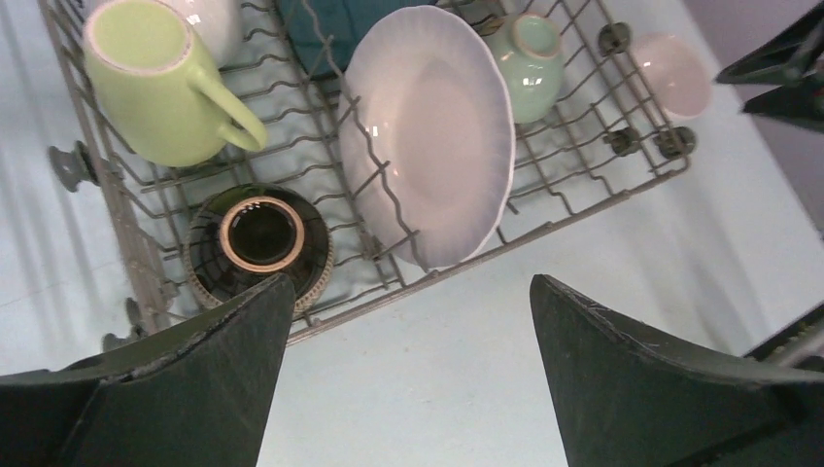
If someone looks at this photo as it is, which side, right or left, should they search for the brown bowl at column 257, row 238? left
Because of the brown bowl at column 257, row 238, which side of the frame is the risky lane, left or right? left
